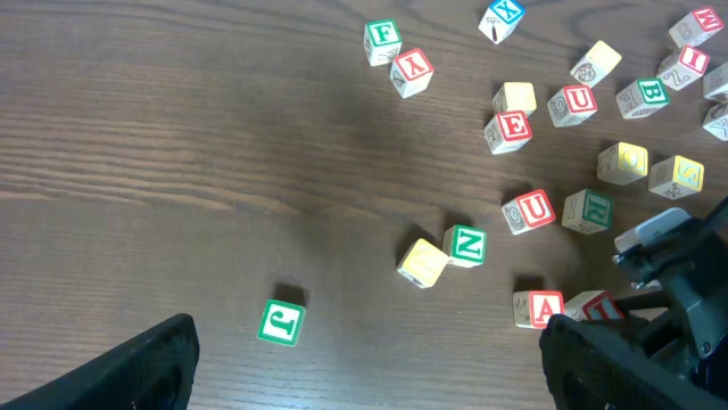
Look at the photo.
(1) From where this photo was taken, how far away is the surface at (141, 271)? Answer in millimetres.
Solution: 313mm
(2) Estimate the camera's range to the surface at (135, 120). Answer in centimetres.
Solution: 35.0cm
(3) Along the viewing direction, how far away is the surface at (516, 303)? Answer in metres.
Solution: 0.328m
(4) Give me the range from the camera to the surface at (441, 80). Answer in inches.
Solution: 15.5in
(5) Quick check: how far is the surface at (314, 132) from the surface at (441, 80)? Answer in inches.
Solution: 5.8in
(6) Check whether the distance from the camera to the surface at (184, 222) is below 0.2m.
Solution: no
